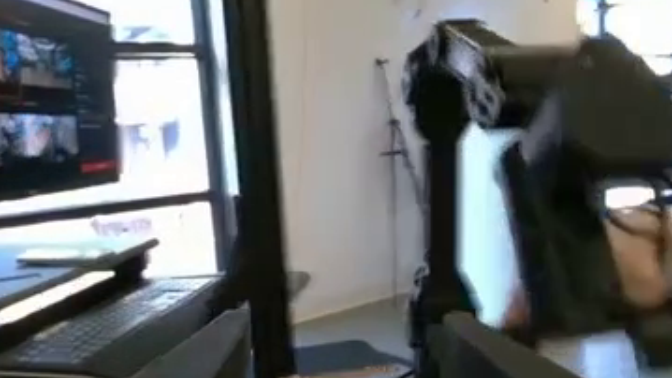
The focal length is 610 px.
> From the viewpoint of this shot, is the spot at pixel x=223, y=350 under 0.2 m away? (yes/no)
Yes
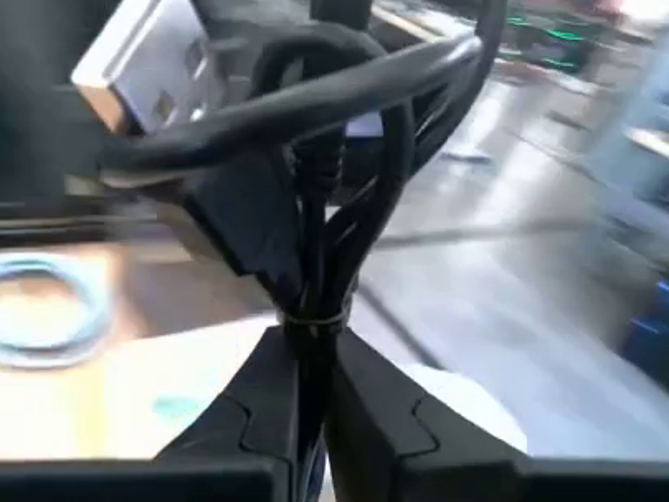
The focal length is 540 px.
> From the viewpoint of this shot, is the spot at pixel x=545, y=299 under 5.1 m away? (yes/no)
Yes
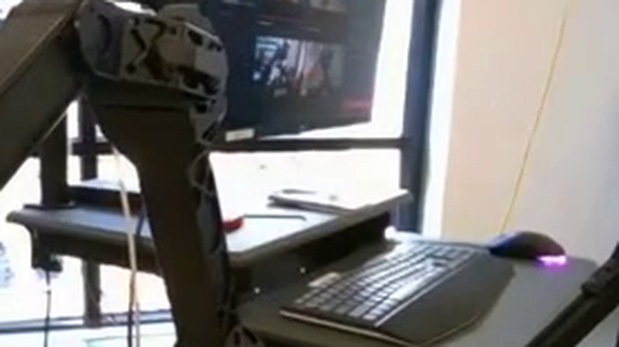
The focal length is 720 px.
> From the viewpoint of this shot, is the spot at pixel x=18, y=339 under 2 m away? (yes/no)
No
